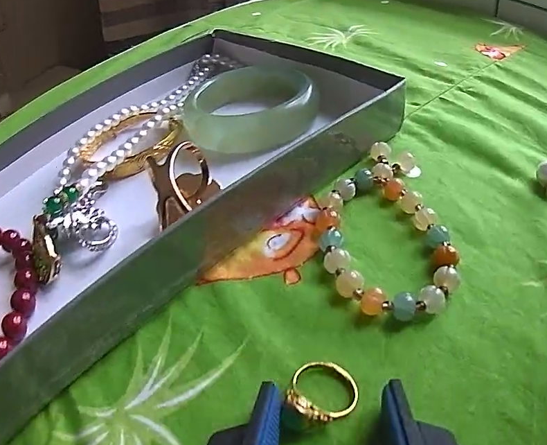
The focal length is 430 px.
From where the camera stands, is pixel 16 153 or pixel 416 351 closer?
pixel 416 351

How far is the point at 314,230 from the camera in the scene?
0.181 m

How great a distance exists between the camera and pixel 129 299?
144 mm

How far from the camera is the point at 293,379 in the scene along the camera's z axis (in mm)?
132

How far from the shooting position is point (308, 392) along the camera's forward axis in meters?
0.129

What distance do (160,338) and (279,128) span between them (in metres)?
0.123

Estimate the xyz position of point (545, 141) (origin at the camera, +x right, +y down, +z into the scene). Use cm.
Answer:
(15.9, -5.5, 21.6)

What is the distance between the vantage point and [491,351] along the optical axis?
12.9 centimetres

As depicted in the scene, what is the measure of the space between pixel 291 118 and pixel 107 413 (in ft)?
0.541

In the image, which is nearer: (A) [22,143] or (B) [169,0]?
(A) [22,143]

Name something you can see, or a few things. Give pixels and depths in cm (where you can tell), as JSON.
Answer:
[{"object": "grey tray", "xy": [140, 312], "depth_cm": 15.1}, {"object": "beaded bracelet", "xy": [390, 244]}, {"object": "green-clothed worktop", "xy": [507, 390], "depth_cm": 11.7}, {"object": "gold ring", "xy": [323, 392]}]

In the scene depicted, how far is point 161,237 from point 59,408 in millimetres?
75

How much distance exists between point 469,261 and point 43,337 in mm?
160

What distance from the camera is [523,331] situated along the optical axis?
0.433 feet

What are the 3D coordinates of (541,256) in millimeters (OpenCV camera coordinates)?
(113, 11, 156)

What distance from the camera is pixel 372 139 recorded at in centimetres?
21.1

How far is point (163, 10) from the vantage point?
738mm
